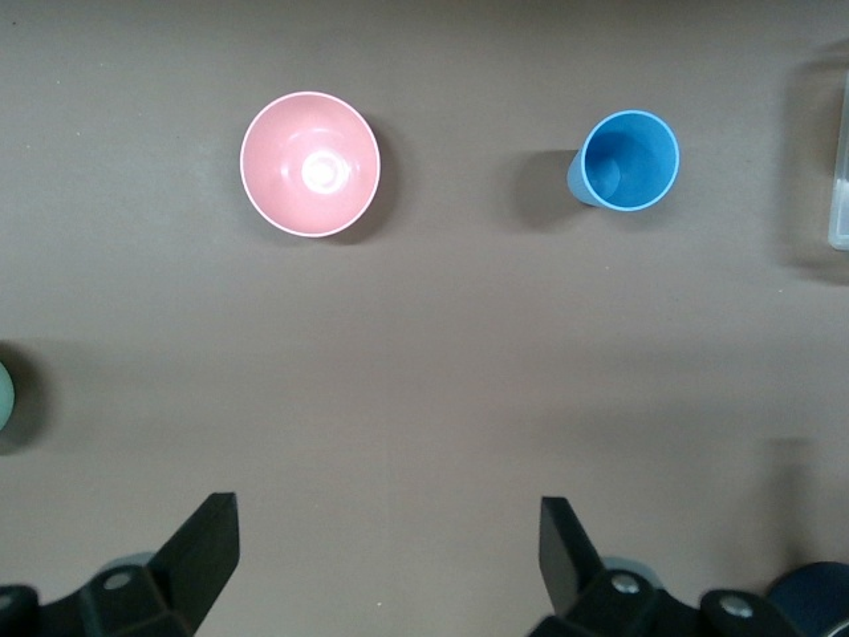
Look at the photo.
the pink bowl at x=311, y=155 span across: 13.5 centimetres
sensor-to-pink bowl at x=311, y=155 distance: 53.2 centimetres
